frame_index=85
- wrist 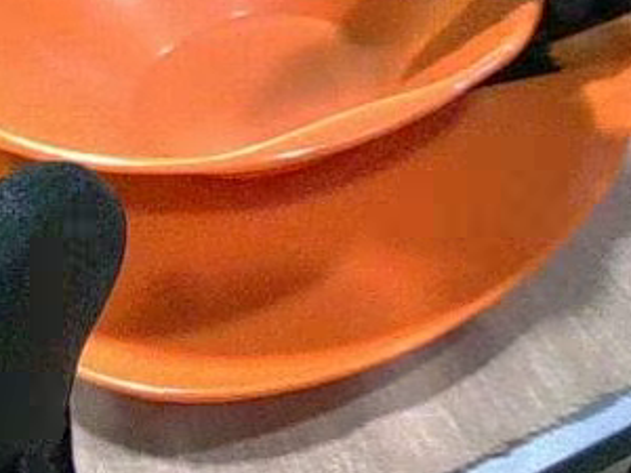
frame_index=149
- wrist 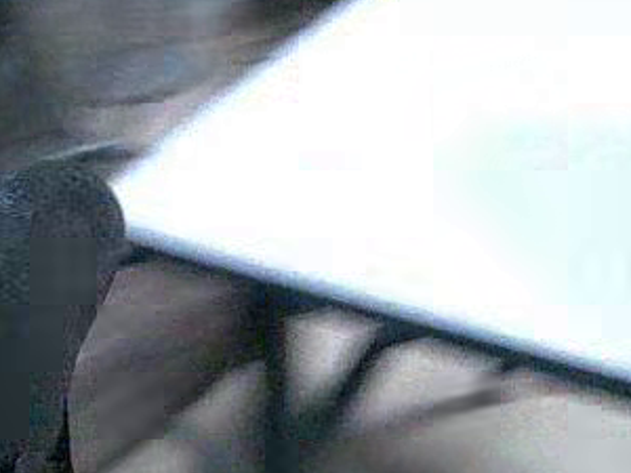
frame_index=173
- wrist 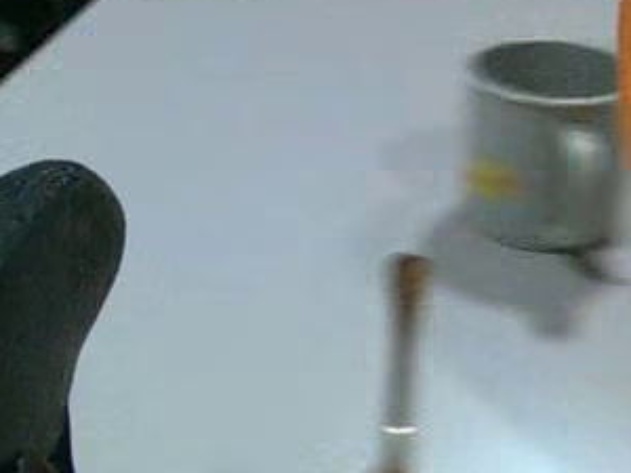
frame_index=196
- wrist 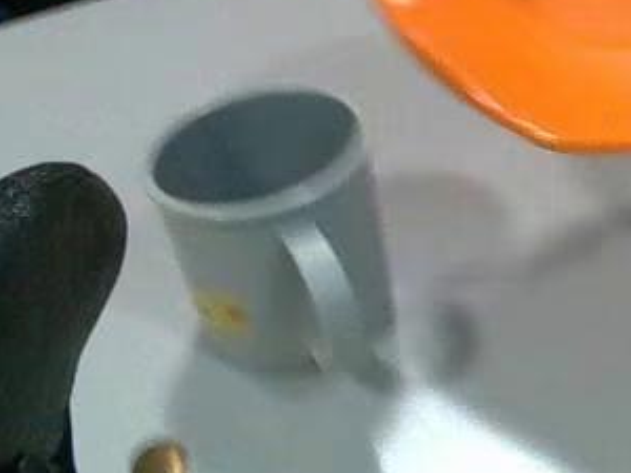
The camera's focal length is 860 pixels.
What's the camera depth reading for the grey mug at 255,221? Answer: 26.9 cm
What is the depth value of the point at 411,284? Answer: 35.3 cm
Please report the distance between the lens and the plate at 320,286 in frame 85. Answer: 25.2 cm
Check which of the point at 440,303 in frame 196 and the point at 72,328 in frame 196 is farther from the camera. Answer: the point at 440,303 in frame 196
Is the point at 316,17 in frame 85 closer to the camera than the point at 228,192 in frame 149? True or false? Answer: true
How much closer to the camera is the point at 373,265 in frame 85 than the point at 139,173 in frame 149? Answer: 18.6 cm
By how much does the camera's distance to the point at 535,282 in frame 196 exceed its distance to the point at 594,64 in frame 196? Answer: 6.3 cm
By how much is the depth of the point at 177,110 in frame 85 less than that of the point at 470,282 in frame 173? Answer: 8.5 cm
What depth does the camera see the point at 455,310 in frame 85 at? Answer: 23.4 cm
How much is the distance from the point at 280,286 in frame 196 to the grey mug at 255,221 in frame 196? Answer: 3.1 cm
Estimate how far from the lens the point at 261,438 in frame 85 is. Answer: 23.0 cm
